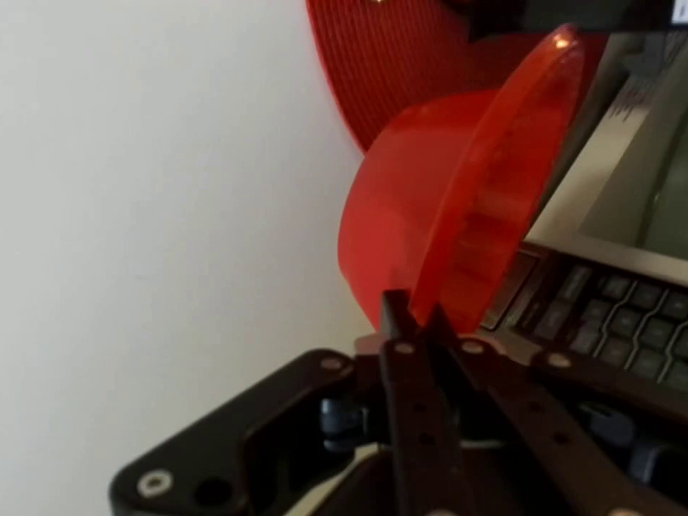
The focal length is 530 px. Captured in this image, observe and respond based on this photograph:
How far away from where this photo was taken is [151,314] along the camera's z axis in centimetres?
22.7

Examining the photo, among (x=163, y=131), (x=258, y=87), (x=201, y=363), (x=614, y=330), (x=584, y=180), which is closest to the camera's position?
(x=163, y=131)

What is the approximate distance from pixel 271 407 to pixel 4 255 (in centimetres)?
13.4

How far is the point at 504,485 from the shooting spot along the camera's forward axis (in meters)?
0.088

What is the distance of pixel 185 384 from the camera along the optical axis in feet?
0.824

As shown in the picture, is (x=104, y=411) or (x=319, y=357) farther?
(x=104, y=411)

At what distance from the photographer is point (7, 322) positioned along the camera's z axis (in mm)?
186

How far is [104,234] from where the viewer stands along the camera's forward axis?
0.203m

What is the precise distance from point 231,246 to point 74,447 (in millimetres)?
110

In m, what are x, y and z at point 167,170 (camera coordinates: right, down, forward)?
(-0.073, -0.036, 0.215)

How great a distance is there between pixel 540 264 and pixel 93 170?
0.288 metres

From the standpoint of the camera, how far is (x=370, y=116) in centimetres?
28.6

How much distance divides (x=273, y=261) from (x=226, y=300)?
0.032 meters

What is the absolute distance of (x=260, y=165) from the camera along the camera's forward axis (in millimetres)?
247

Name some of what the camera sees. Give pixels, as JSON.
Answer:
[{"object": "red bowl", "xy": [427, 198]}]

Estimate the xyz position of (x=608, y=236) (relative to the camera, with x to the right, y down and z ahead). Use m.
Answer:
(0.216, -0.017, 0.443)

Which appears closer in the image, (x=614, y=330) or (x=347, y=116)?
(x=347, y=116)

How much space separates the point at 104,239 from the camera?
20.4cm
